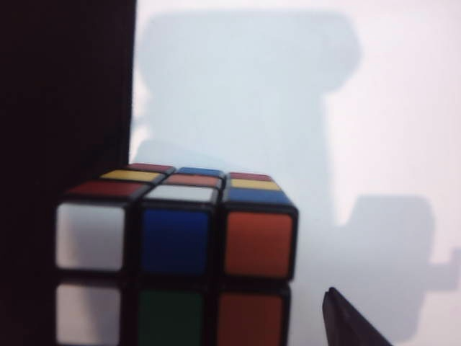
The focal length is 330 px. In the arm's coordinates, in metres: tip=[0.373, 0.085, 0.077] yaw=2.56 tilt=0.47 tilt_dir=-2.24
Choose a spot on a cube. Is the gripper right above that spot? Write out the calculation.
Cube: at (178, 213)
Spot straight below the gripper: (204, 299)
Error right in the image ≈ -0.006 m
Error up in the image ≈ 0.029 m
Image right, in the arm's axes = (cos(yaw), sin(yaw)) = (cos(2.56), sin(2.56)) = (-0.836, 0.549)
Image up, in the arm's axes = (-sin(yaw), cos(yaw)) = (-0.549, -0.836)
Move = error right × image right + error up × image up = -0.006 × (-0.836, 0.549) + 0.029 × (-0.549, -0.836) = (-0.011, -0.028) m
New position = tip + move = (0.373, 0.085) + (-0.011, -0.028) = (0.362, 0.057) m
Distance to move = √((-0.011)² + (-0.028)²) = 0.030 m
Lined up (within 0.02 m)? 0.030 ≥ 0.02, so no
